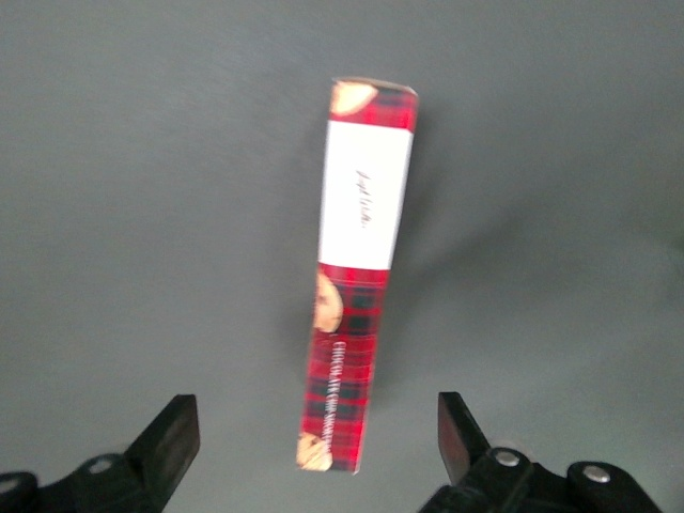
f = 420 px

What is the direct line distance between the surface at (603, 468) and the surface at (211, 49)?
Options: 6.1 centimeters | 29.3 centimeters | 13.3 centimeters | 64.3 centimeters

29.3 centimeters

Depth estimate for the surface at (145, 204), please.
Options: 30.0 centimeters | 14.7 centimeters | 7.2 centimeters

30.0 centimeters

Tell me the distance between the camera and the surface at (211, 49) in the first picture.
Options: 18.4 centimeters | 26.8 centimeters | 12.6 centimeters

26.8 centimeters

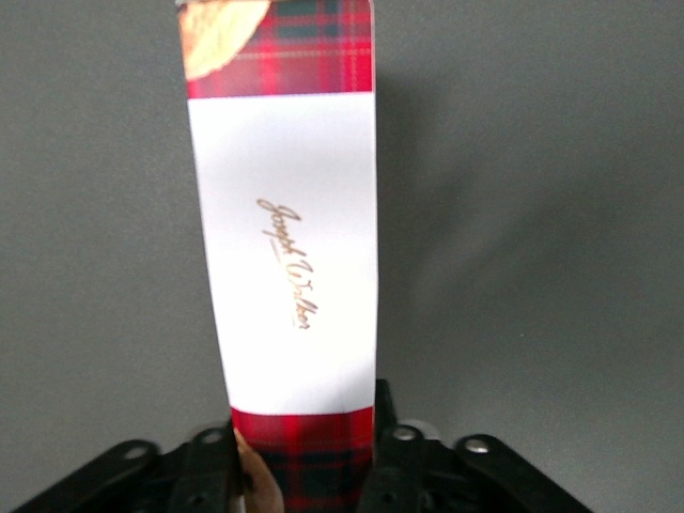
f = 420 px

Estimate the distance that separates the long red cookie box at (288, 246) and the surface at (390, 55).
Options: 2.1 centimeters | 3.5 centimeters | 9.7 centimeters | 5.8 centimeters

9.7 centimeters

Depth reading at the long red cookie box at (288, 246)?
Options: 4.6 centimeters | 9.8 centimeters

9.8 centimeters

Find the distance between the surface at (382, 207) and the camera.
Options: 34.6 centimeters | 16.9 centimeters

16.9 centimeters

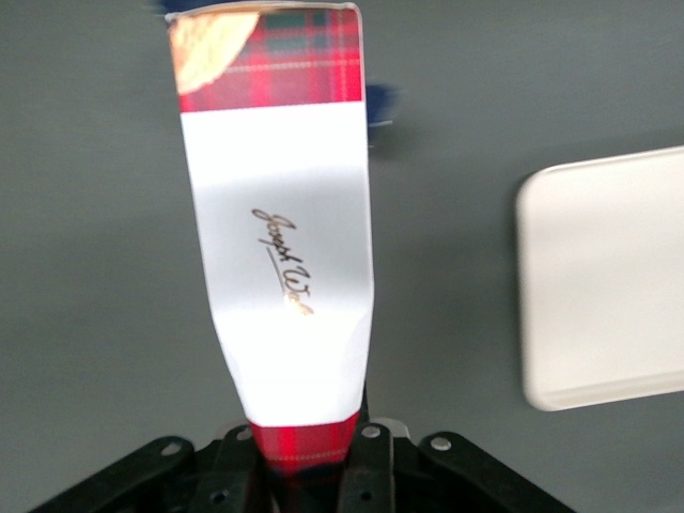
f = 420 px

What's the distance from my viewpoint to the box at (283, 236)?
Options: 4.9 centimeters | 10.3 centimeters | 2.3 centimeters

10.3 centimeters

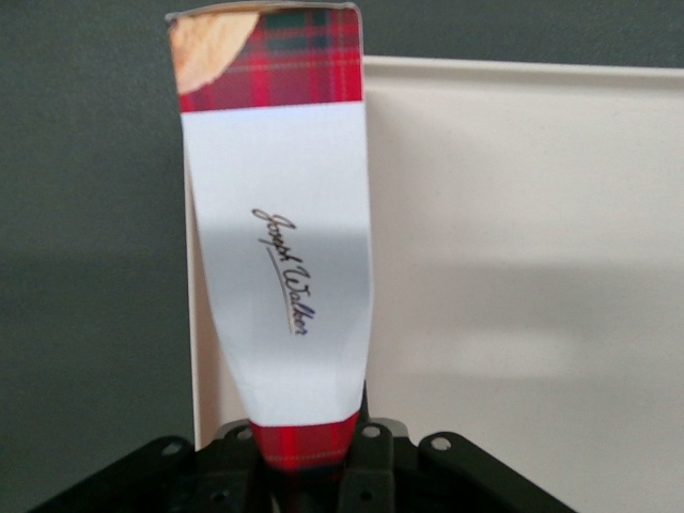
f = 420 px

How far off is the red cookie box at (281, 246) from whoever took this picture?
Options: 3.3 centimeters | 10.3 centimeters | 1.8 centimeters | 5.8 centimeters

10.3 centimeters

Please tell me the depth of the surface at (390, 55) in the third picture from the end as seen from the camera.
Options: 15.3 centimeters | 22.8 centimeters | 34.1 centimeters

15.3 centimeters

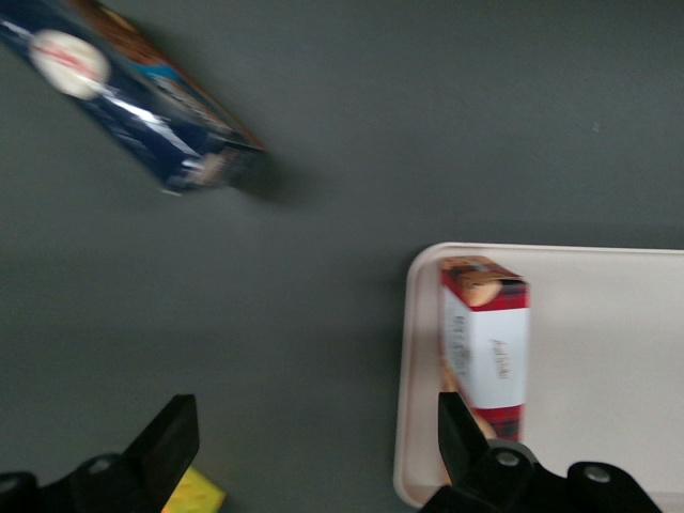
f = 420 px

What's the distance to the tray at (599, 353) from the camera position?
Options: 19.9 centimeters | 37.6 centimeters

37.6 centimeters

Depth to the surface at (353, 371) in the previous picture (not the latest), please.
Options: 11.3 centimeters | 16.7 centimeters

11.3 centimeters

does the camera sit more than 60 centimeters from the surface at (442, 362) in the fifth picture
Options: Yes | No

No

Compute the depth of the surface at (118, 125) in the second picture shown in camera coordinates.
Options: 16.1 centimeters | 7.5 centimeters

16.1 centimeters

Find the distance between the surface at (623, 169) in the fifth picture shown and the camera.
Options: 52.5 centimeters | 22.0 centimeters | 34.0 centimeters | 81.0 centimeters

34.0 centimeters

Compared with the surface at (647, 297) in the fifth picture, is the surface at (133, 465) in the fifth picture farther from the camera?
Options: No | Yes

No

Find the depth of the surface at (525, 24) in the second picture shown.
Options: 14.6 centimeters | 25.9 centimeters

14.6 centimeters

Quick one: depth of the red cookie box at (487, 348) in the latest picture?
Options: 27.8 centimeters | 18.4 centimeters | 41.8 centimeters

27.8 centimeters

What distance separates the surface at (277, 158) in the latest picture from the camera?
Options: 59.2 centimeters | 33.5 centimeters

33.5 centimeters

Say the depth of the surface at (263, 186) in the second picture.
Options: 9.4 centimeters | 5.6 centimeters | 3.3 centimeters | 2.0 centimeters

9.4 centimeters

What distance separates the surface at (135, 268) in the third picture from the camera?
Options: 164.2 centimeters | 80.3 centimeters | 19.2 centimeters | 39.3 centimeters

39.3 centimeters

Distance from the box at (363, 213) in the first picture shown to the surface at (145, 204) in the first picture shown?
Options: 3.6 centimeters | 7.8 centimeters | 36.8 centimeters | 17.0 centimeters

17.0 centimeters

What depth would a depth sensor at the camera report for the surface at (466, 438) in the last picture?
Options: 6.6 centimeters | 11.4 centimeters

11.4 centimeters

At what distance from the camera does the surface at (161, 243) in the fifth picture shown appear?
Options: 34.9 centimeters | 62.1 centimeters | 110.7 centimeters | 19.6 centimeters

34.9 centimeters

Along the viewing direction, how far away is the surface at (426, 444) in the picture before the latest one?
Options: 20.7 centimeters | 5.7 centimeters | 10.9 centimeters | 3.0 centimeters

10.9 centimeters

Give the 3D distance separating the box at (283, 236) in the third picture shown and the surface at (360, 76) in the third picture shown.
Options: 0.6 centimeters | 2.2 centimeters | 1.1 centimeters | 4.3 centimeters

4.3 centimeters

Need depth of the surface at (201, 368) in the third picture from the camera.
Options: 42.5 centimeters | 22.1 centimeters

42.5 centimeters

